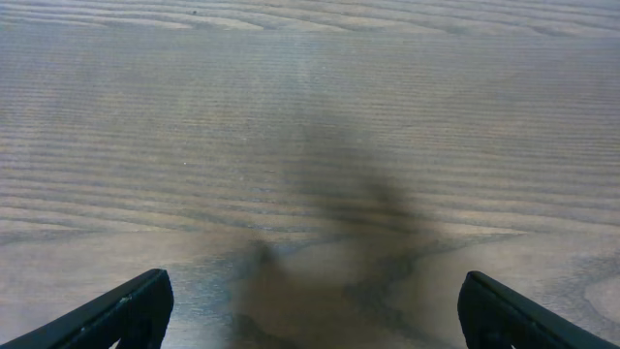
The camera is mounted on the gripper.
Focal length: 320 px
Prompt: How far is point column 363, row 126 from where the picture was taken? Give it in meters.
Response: 0.222 m.

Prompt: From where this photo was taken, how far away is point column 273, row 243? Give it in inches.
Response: 7.1 in.

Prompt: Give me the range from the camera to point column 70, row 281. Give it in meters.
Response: 0.170 m.

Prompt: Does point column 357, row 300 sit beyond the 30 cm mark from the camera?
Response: No.

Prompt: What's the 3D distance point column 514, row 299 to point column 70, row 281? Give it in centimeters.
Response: 20.6 cm.

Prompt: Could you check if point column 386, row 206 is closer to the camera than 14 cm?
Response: No.

